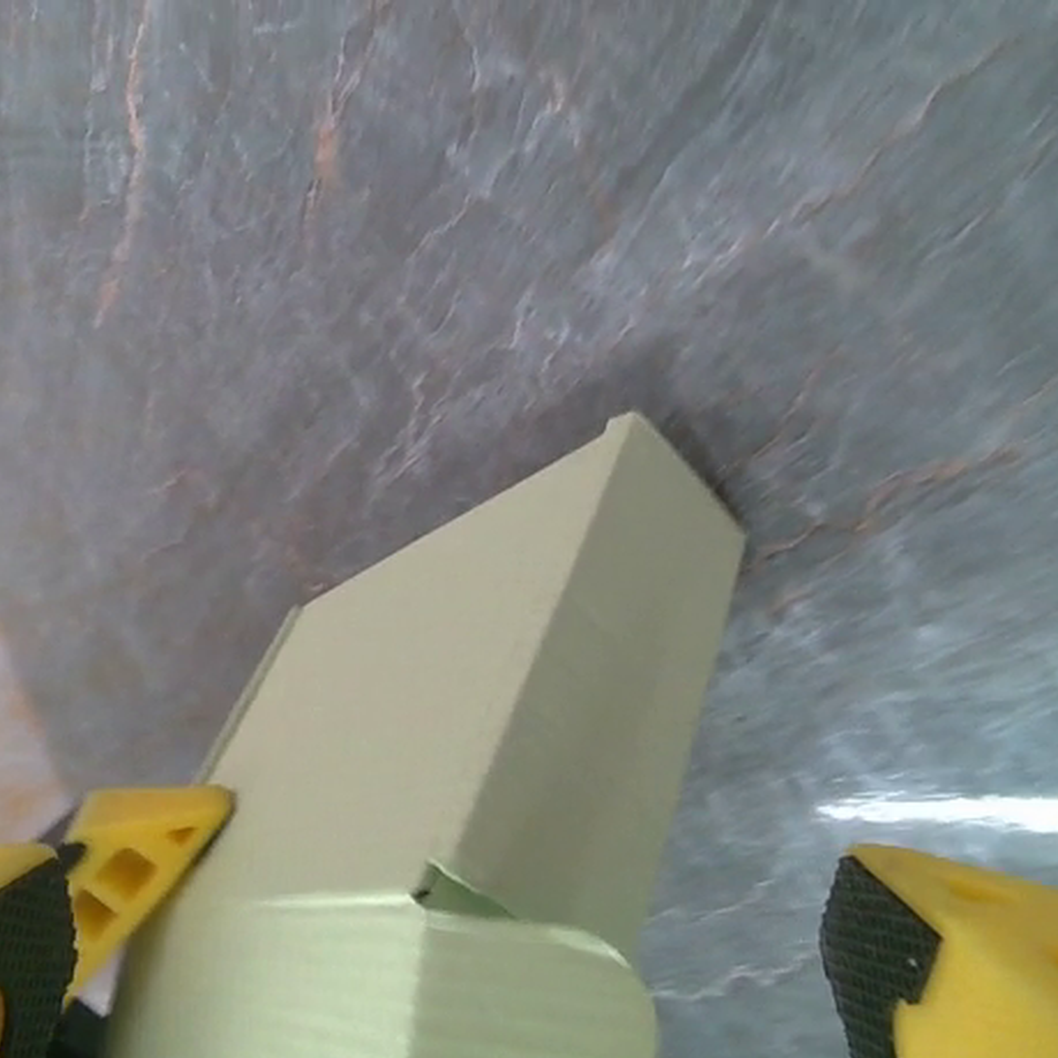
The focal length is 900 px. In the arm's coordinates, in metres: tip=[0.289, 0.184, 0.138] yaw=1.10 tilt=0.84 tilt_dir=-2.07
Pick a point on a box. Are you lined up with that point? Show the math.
Box: at (492, 738)
Going straight down, the gripper lands at: (933, 547)
Gap right in the image: about -0.028 m
Gap up in the image: about -0.014 m
Image right, in the arm's axes = (cos(yaw), sin(yaw)) = (cos(1.10), sin(1.10)) = (0.454, 0.891)
Image up, in the arm's axes = (-sin(yaw), cos(yaw)) = (-0.891, 0.454)
Move = gap right * image right + gap up * image up = -0.028 * (0.454, 0.891) + (-0.014) * (-0.891, 0.454) = (0.000, -0.031) m
Goal = tip + move = (0.289, 0.184) + (0.000, -0.031) = (0.289, 0.153) m
Length of the move = sqrt(0.000^2 + (-0.031)^2) = 0.031 m
Lined up (within 0.02 m)? 0.031 >= 0.02, so no
